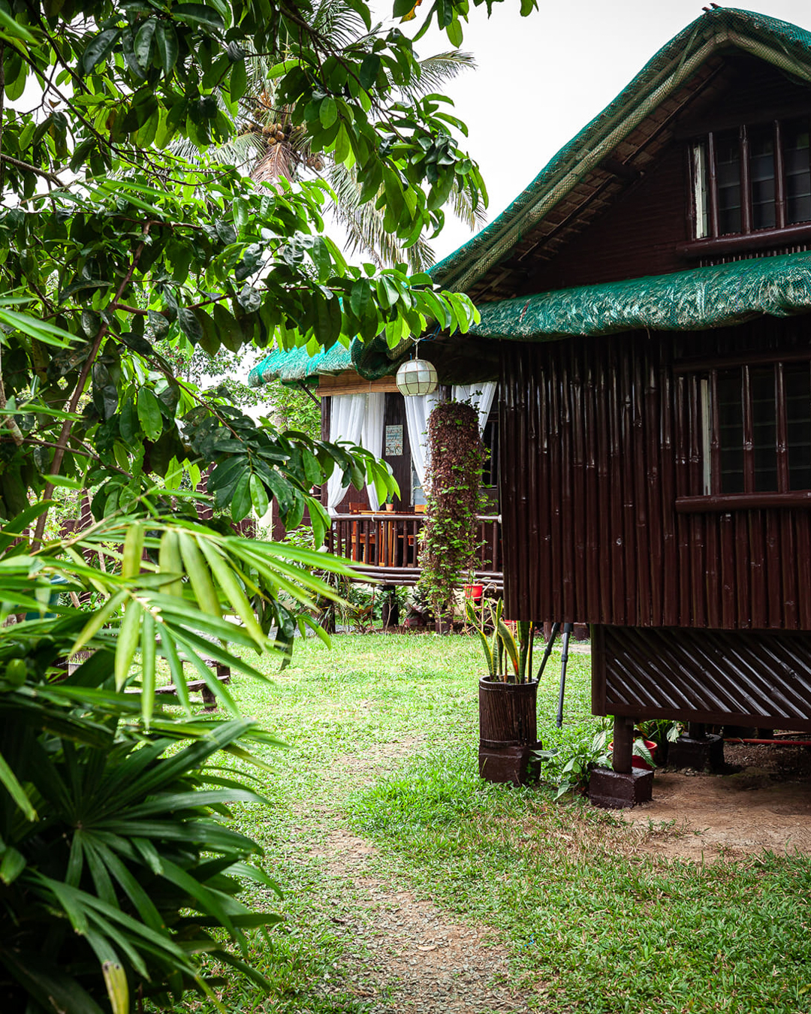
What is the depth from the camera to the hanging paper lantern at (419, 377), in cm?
661.7
